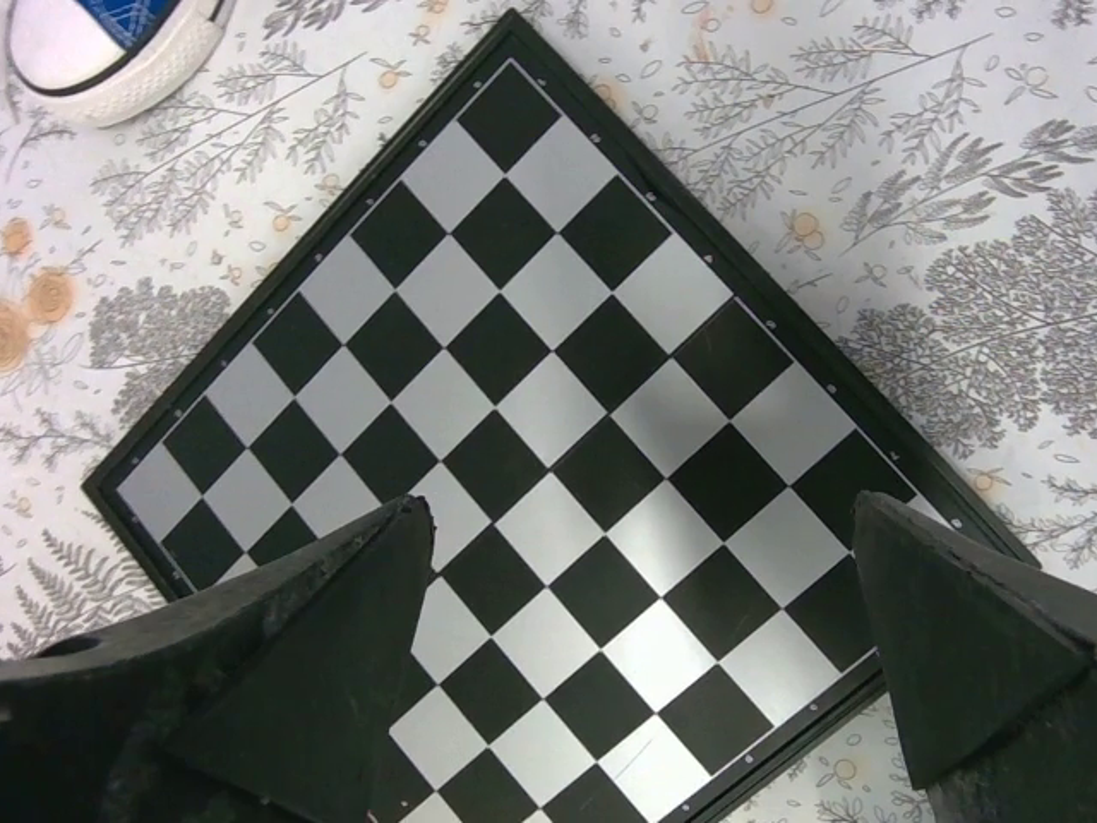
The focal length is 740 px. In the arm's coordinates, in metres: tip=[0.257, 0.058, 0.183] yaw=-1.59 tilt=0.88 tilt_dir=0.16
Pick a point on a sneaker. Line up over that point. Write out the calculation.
Sneaker: pixel (100, 55)
Going straight down, the gripper lands at: (727, 459)
Gap right in the image ~ -0.290 m
Gap up in the image ~ 0.186 m
Image right, in the arm's axes = (cos(yaw), sin(yaw)) = (cos(-1.59), sin(-1.59)) = (-0.019, -1.000)
Image up, in the arm's axes = (-sin(yaw), cos(yaw)) = (1.000, -0.019)
Move = gap right * image right + gap up * image up = -0.290 * (-0.019, -1.000) + 0.186 * (1.000, -0.019) = (0.192, 0.286) m
Target = tip + move = (0.257, 0.058) + (0.192, 0.286) = (0.449, 0.344) m
Distance to move = sqrt(0.192**2 + 0.286**2) = 0.344 m
Lined up before moving (within 0.02 m)? 0.344 >= 0.02, so no
